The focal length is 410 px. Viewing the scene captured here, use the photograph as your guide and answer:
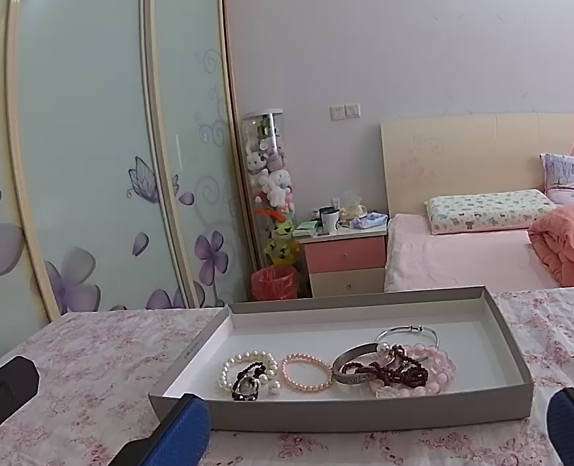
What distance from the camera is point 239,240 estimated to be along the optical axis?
96.08 inches

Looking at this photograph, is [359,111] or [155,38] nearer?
[155,38]

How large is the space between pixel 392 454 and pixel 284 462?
81 millimetres

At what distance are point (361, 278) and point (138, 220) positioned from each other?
3.857 ft

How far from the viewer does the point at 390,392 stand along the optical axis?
31.2cm

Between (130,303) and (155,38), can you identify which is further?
(155,38)

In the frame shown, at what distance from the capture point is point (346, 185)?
241.0cm

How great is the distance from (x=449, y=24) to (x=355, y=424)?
93.86 inches

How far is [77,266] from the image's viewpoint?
122.4 cm

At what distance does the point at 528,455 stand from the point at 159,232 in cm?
166.9

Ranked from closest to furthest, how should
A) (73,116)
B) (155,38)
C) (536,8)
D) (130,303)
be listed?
(73,116), (130,303), (155,38), (536,8)

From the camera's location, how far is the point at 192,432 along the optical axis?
100 mm

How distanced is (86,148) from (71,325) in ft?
2.789

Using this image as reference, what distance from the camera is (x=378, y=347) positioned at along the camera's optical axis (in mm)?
364

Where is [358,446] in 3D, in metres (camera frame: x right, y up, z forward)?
(0.047, -0.158, 0.269)

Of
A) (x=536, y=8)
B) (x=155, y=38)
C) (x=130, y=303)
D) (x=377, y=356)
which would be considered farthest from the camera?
(x=536, y=8)

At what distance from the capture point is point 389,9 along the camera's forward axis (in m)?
2.103

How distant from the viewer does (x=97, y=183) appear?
1.358 m

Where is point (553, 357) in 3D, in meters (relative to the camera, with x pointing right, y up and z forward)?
(0.247, -0.115, 0.309)

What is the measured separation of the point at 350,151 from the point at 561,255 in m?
1.451

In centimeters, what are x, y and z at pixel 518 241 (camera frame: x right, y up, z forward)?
(98.4, -1.9, 154.8)

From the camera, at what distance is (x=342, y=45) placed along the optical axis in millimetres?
2228

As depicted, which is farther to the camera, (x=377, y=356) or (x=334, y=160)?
(x=334, y=160)
